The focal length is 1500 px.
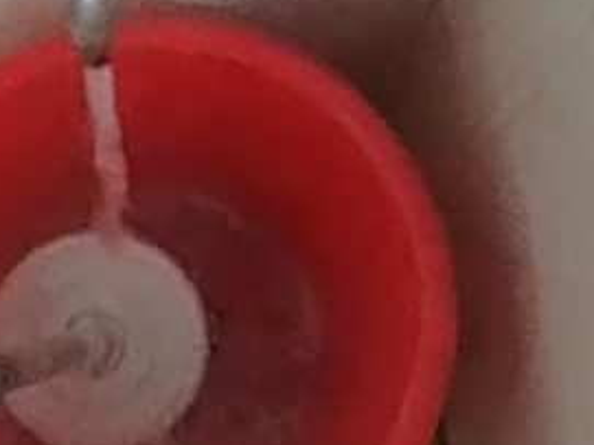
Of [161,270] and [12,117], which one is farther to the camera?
[161,270]

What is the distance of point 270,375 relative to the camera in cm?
112.8

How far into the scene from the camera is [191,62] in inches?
35.12

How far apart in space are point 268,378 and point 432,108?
0.233 meters

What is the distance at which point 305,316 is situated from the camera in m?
1.153

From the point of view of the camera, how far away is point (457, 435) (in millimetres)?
1193

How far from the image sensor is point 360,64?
3.756 ft

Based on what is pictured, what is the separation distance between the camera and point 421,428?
0.904 m

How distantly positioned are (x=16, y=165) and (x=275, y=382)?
0.893 feet

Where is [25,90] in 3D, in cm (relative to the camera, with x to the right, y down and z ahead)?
(-17.0, -8.3, 93.0)

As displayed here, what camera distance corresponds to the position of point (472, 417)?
1185 millimetres

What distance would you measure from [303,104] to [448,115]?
0.838 feet

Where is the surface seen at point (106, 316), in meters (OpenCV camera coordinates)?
(-0.131, 0.065, 1.033)

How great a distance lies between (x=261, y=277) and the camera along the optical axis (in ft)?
3.817

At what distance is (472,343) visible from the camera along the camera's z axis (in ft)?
3.738

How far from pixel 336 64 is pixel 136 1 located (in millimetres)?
200

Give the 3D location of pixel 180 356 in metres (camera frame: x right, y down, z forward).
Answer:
(-0.080, 0.093, 1.043)

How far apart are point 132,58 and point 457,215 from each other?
327 mm

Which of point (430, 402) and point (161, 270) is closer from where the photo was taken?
point (430, 402)

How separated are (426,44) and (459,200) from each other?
116 mm
